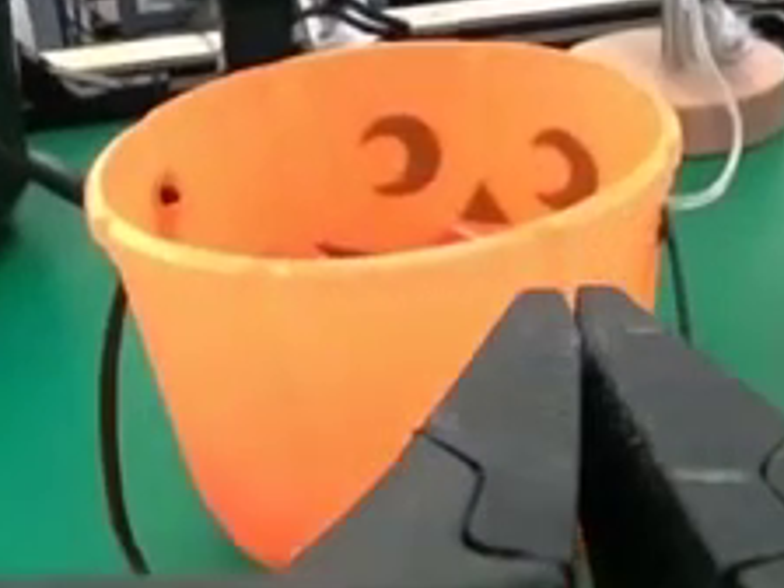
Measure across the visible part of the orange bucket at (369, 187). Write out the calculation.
True size ≈ 17.1 cm
Opposite edges: (158, 382), (601, 63)
Size in pixels = √((601 - 158)² + (382 - 63)²) = 546 px
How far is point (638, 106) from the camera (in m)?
0.354
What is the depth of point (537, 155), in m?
0.394
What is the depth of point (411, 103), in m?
0.410
